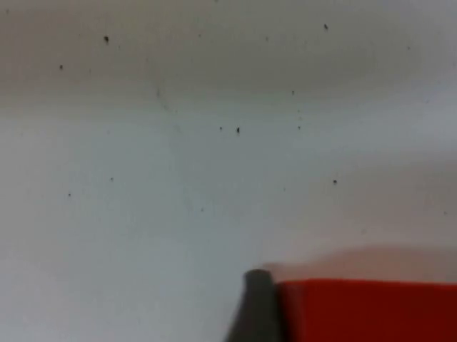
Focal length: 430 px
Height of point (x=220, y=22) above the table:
0.0 in
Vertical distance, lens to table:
5.3 in
